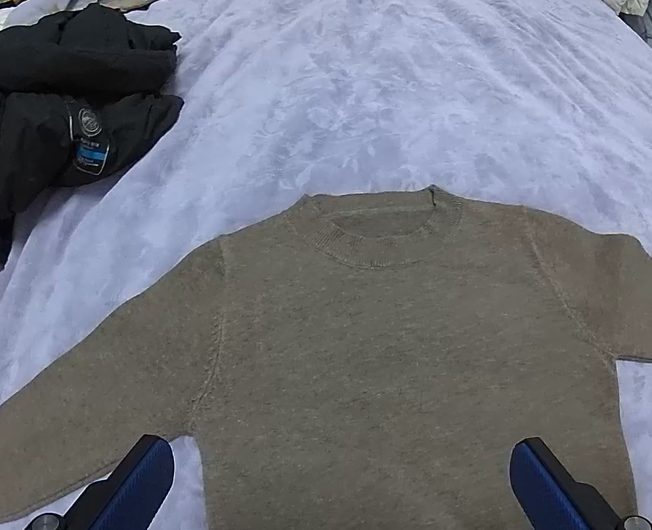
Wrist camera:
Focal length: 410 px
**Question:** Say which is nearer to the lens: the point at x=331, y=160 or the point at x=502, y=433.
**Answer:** the point at x=502, y=433

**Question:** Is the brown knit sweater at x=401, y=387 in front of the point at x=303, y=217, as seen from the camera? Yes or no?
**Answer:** yes

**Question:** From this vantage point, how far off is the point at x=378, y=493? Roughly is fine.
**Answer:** around 29 cm

